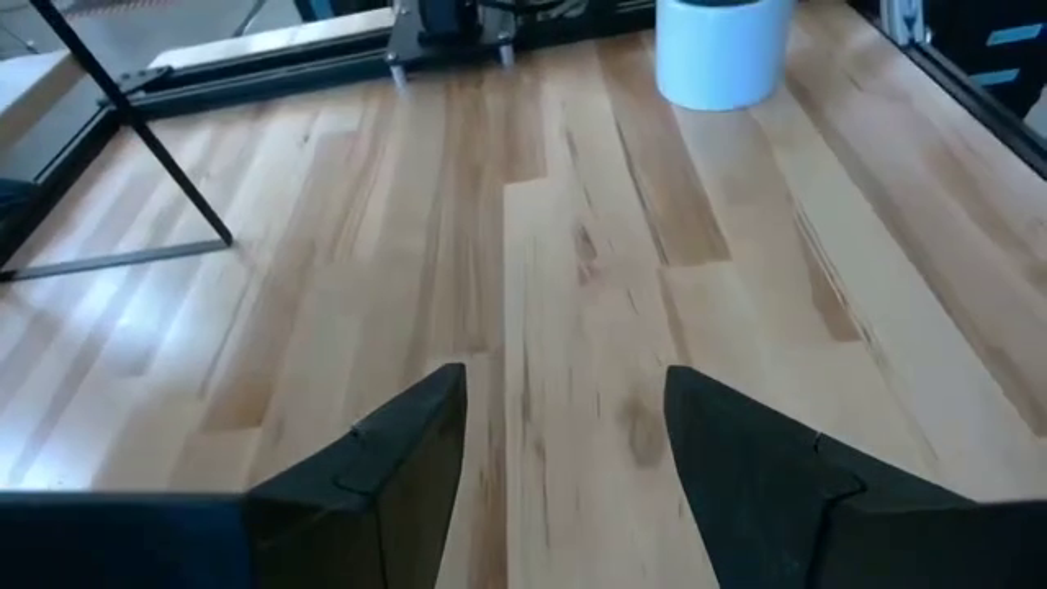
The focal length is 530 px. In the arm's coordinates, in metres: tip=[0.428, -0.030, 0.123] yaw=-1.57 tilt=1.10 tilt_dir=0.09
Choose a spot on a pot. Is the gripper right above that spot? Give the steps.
Pot: at (720, 49)
Going straight down, the gripper lands at: (615, 580)
Gap right in the image ≈ 0.111 m
Gap up in the image ≈ 0.318 m
Image right, in the arm's axes = (cos(yaw), sin(yaw)) = (cos(-1.57), sin(-1.57)) = (0.001, -1.000)
Image up, in the arm's axes = (-sin(yaw), cos(yaw)) = (1.000, 0.001)
Move = gap right × image right + gap up × image up = 0.111 × (0.001, -1.000) + 0.318 × (1.000, 0.001) = (0.318, -0.111) m
Target = tip + move = (0.428, -0.030) + (0.318, -0.111) = (0.746, -0.141) m
Distance to move = √(0.318² + (-0.111)²) = 0.337 m
Lined up (within 0.02 m)? 0.337 ≥ 0.02, so no
